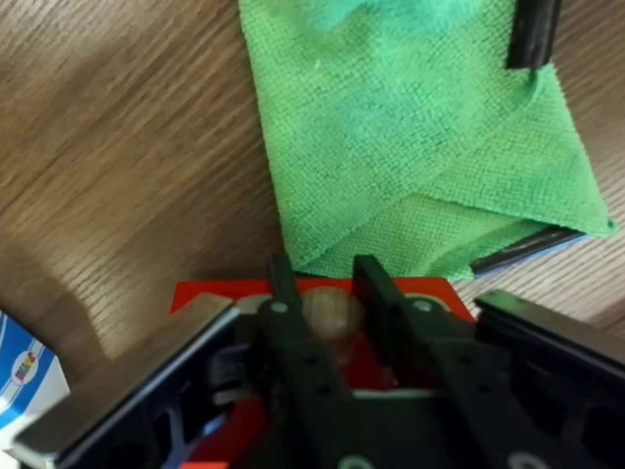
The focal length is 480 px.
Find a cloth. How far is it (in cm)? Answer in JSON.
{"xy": [428, 163], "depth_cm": 19.2}
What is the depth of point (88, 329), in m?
0.241
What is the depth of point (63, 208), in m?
0.215
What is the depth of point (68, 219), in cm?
21.7
